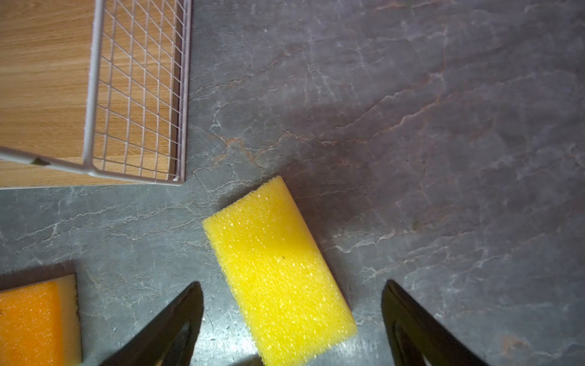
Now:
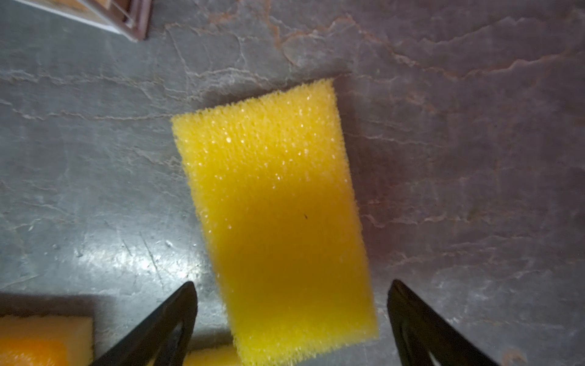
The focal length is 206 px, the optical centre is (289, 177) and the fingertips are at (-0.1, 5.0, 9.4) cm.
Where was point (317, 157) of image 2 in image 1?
[282, 220]
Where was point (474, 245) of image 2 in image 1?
[428, 248]
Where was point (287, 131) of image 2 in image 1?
[262, 210]
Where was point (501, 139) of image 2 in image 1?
[415, 167]
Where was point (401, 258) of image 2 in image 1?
[372, 272]
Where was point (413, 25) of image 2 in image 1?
[327, 122]
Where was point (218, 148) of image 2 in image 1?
[227, 230]
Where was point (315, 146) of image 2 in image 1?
[279, 214]
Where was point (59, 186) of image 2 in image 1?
[150, 274]
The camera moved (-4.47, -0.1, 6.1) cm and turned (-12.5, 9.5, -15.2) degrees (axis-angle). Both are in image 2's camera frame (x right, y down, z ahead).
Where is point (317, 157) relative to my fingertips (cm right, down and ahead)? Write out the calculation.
Match in image 1: (282, 220)
Lens distortion: small
Without the rotation = (282, 220) rotated by (12.5, -9.5, 15.2) degrees = (243, 167)
Disparity in x = 243 − 317 = -74 px
Pixels from centre = 243 − 289 = -46 px
Depth = (focal length × move right − pixels from centre × move ahead) ÷ disparity = (206 × (-4.47) − (-46) × 6.1) ÷ (-74) = (-920.82 − (-280.6)) ÷ (-74) = -640.22 ÷ (-74) = 8.7 cm
Right of the camera = (x − centre x) × depth ÷ focal length = (317 − 289) × 8.7 ÷ 206 = 1.2 cm
Down from the camera = (y − centre y) × depth ÷ focal length = (157 − 177) × 8.7 ÷ 206 = -0.8 cm
Offset = (right, down, depth) − fingertips = (1.2, -0.8, 8.7) − (-0.1, 5.0, 9.4) = (1.3, -5.8, -0.7) cm
Between the fingers? no
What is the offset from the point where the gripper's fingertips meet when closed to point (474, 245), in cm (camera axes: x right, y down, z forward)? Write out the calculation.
Match in image 1: (428, 248)
Lens distortion: small
Without the rotation = (428, 248) rotated by (12.5, -9.5, 15.2) degrees = (363, 222)
Disparity in x = 363 − 474 = -111 px
Pixels from centre = 363 − 289 = 74 px
Depth = (focal length × move right − pixels from centre × move ahead) ÷ disparity = (206 × (-4.47) − 74 × 6.1) ÷ (-111) = (-920.82 − 451.4) ÷ (-111) = -1372.22 ÷ (-111) = 12.4 cm
Right of the camera ≈ 11.2 cm
Down from the camera ≈ 3.8 cm
Offset = (right, down, depth) − fingertips = (11.2, 3.8, 12.4) − (-0.1, 5.0, 9.4) = (11.3, -1.2, 3.0) cm
Between the fingers? no
